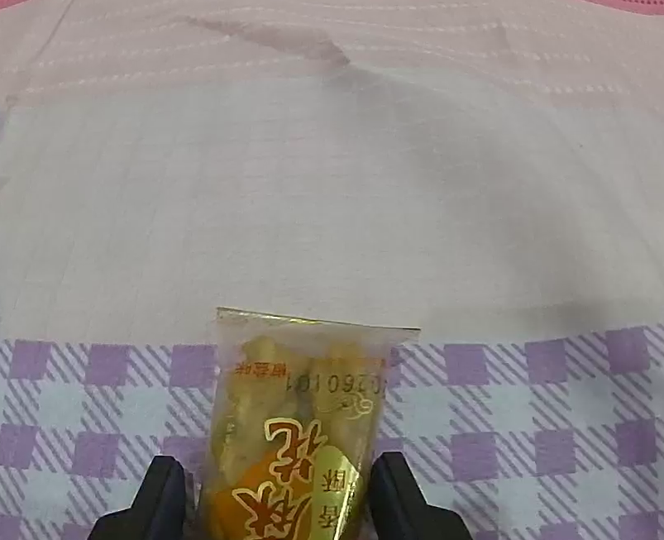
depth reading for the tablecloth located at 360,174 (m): 0.17
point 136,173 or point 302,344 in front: point 302,344
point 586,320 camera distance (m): 0.14
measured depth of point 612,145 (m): 0.18
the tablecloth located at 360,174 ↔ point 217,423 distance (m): 0.10
